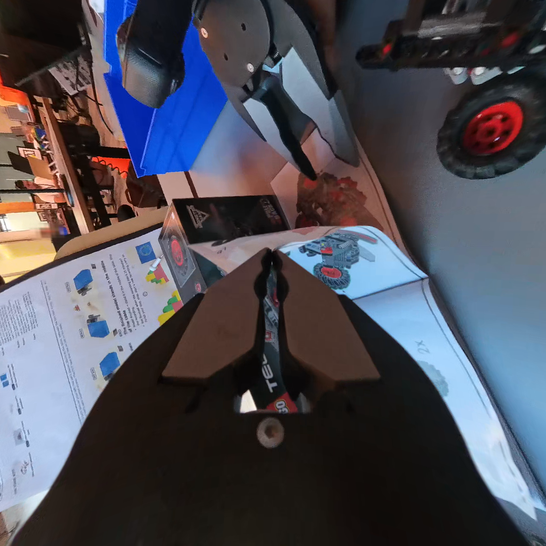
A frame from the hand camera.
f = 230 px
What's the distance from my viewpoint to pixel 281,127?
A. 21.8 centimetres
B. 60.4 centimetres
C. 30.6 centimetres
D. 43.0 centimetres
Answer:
A. 21.8 centimetres
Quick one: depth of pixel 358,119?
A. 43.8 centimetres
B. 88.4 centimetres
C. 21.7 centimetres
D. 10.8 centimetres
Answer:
C. 21.7 centimetres
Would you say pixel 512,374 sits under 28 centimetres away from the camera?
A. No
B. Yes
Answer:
B. Yes
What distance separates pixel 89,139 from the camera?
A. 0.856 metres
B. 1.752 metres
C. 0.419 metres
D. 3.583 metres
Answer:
D. 3.583 metres
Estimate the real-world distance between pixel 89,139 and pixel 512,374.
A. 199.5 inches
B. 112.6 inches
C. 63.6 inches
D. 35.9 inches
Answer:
A. 199.5 inches
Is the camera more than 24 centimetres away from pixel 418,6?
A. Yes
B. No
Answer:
B. No
